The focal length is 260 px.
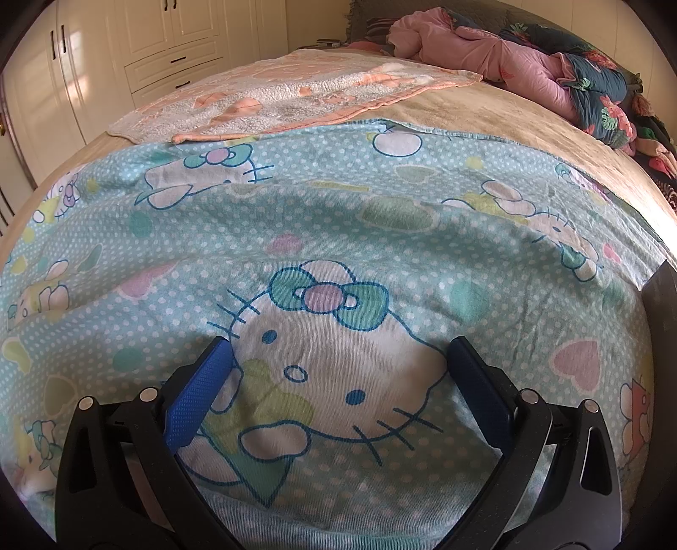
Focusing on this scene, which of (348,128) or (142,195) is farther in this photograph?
(348,128)

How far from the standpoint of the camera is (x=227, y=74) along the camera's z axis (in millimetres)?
634

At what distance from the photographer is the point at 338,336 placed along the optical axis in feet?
0.337

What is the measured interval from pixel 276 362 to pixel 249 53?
242.6 cm

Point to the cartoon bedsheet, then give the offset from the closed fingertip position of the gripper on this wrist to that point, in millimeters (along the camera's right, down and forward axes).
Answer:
(381, 220), offset (22, -59, -1)

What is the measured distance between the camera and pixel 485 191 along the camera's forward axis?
0.168 metres

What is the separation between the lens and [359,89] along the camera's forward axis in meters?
0.344

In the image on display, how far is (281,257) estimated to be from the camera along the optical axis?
0.124 m

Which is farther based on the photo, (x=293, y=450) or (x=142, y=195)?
(x=142, y=195)

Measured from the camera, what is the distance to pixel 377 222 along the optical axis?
0.130 m

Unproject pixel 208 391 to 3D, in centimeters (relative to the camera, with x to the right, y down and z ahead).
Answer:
(-4.6, 4.4, 7.8)

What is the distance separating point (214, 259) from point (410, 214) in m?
0.104

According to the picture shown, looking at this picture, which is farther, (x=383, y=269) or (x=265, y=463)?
(x=383, y=269)

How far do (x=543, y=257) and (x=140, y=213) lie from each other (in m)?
0.254

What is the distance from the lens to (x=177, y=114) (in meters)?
0.353

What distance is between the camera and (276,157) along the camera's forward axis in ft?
0.575

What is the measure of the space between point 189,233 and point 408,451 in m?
0.149

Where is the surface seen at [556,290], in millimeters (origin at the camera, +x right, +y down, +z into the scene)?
(125, 12, 110)
